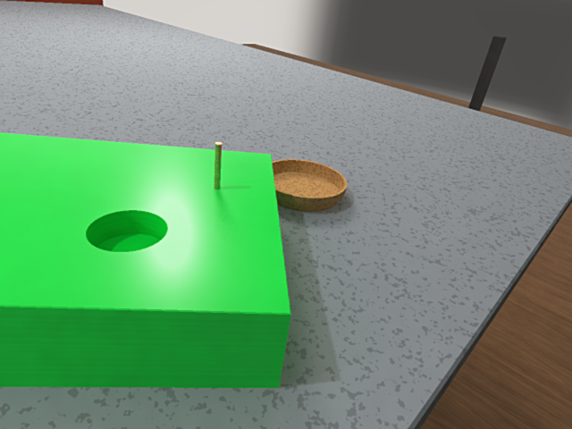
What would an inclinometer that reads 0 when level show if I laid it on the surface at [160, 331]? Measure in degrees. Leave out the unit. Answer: 90
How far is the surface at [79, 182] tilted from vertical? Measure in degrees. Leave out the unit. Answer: 90
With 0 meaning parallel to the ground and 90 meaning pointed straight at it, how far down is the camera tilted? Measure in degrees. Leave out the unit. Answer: 30
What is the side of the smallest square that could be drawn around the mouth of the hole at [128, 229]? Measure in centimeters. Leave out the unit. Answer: 4.1
